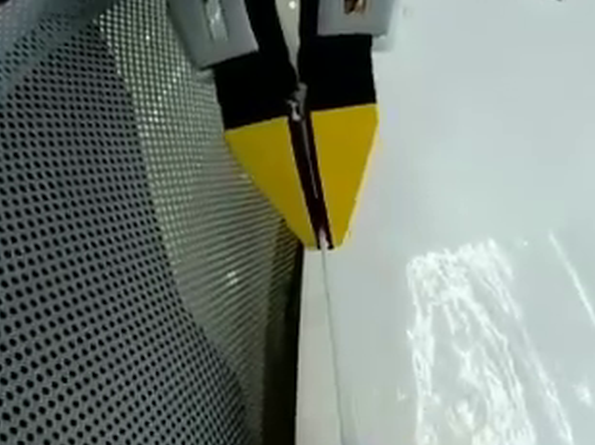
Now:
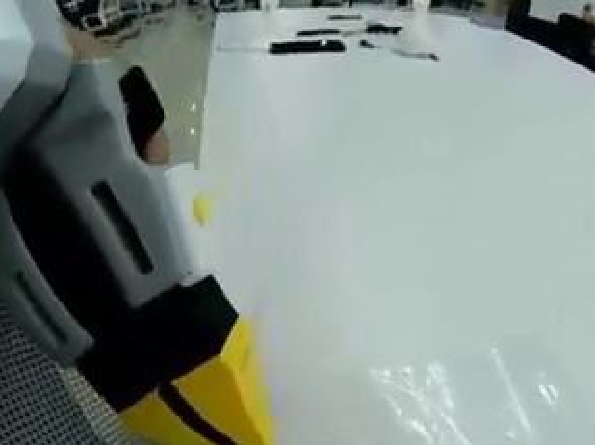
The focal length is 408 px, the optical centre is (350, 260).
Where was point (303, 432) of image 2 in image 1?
[402, 268]
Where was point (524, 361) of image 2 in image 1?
out of view
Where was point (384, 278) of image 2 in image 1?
[497, 155]
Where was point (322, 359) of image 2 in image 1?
[431, 206]
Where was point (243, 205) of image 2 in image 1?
hidden
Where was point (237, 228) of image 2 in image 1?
hidden
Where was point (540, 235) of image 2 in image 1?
out of view
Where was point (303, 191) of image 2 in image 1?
[425, 66]
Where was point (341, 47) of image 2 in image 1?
out of view
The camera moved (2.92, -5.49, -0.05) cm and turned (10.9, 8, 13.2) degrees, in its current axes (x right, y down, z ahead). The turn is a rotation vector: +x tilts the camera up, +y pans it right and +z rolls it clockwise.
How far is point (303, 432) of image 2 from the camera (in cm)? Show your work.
In image 1: (402, 268)
Lens distortion: too large to triangulate
Depth ≈ 21.4 cm
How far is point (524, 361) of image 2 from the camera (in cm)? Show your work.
In image 1: out of view, so can't triangulate
Depth ≈ 25.9 cm
